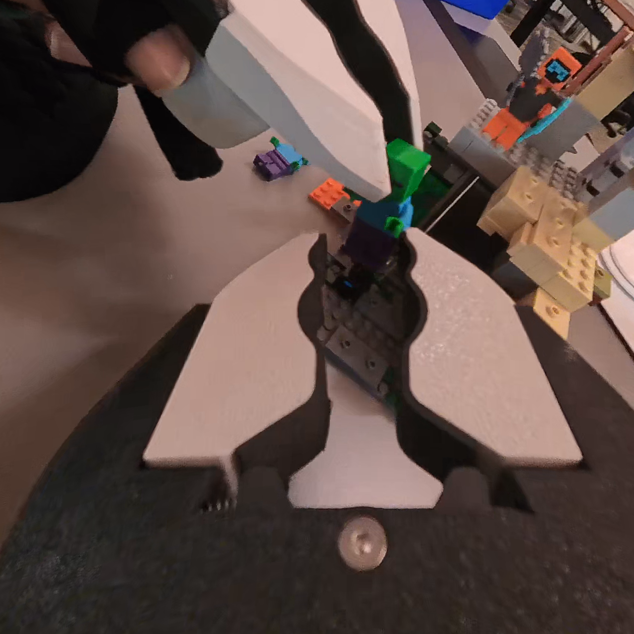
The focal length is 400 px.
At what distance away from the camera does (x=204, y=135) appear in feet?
0.40

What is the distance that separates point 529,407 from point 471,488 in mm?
19

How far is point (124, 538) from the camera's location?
0.06 m

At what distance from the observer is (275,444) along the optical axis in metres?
0.07

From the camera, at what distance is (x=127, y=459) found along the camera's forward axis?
7.0 cm

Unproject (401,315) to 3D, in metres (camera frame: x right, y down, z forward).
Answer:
(0.049, -0.003, 0.227)

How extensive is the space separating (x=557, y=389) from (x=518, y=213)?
0.10 meters

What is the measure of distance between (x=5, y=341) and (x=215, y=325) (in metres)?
0.11

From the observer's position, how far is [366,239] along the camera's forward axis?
0.13 meters

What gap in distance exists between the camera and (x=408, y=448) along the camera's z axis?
0.08m

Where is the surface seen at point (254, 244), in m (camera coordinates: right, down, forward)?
(-0.032, -0.041, 0.218)

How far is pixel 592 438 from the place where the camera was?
0.06 metres

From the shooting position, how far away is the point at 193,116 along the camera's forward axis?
118 millimetres

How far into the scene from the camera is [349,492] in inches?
7.07

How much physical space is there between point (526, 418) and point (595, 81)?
0.17 metres

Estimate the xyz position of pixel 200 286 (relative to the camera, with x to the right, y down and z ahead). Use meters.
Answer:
(-0.053, -0.017, 0.196)
